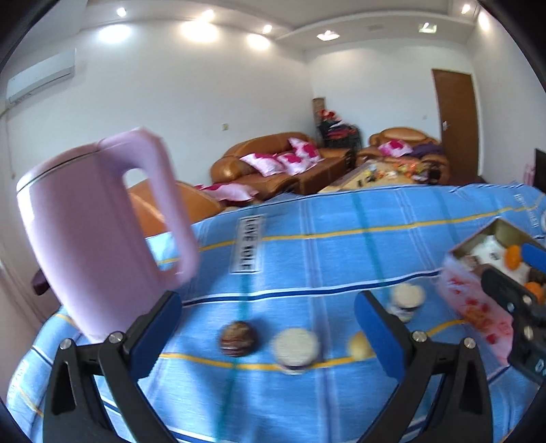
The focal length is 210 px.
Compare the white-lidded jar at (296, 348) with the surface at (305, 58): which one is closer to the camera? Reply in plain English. Of the white-lidded jar at (296, 348) and the surface at (305, 58), the lower depth value goes to the white-lidded jar at (296, 348).
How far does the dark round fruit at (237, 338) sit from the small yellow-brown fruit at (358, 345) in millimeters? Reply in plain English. Going straight from the small yellow-brown fruit at (358, 345) to the dark round fruit at (237, 338) covers 103 mm.
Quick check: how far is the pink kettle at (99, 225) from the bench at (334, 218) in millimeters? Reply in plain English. distance from the pink kettle at (99, 225) to the bench at (334, 218) is roughly 277 mm
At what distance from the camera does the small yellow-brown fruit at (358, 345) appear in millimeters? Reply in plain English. The camera is separated from the small yellow-brown fruit at (358, 345) by 140 mm.
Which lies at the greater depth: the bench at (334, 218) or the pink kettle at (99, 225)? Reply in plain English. In this photo, of the bench at (334, 218) and the pink kettle at (99, 225), the more distant one is the bench.
